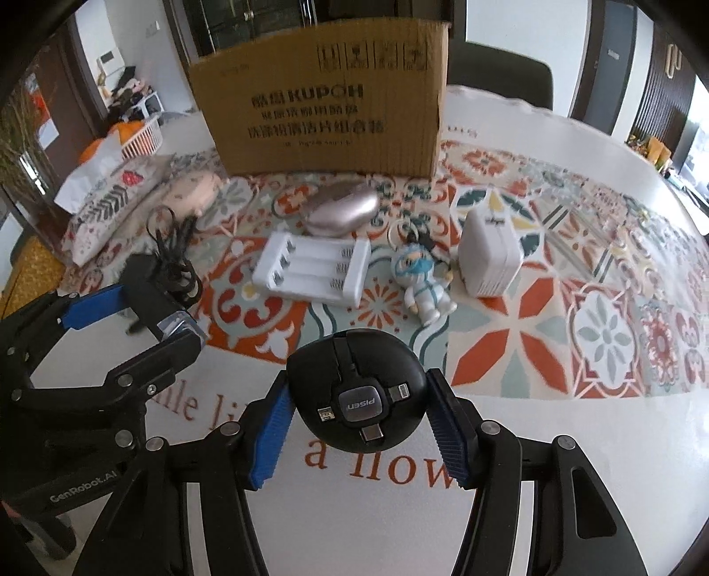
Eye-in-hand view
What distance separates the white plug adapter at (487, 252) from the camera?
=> about 0.137 metres
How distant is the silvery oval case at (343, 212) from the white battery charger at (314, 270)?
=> about 0.046 metres
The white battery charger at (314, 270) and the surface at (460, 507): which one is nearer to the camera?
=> the surface at (460, 507)
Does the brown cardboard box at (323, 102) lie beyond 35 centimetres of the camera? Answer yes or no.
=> no
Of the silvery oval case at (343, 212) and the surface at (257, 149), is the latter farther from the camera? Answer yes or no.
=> yes
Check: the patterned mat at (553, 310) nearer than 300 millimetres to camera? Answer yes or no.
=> yes
